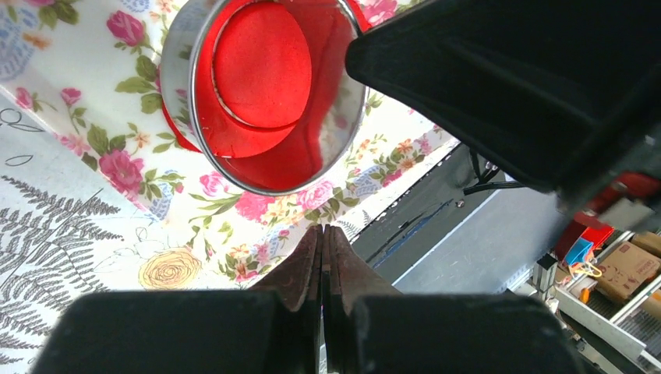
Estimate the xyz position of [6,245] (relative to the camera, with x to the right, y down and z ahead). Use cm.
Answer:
(-16.2, 2.7, 16.6)

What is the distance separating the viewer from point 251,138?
192 mm

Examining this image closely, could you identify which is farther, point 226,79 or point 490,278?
point 490,278

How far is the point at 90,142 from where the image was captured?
0.153m

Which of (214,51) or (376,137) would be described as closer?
(214,51)

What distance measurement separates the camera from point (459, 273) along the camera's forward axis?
496 millimetres

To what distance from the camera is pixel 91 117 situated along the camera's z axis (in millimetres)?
151

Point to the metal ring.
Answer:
[178, 77]

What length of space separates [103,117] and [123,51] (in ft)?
0.107

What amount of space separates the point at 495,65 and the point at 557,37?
15mm

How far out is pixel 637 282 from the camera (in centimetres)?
280.7

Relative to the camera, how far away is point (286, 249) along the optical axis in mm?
257

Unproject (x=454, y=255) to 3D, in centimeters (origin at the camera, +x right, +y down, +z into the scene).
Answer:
(16.4, 8.8, 44.9)

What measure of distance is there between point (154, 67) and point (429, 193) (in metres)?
0.263

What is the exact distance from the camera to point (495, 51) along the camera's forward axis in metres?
0.093

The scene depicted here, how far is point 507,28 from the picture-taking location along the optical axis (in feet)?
0.290

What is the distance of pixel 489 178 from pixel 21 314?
0.391 metres

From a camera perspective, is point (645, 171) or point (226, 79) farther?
point (226, 79)
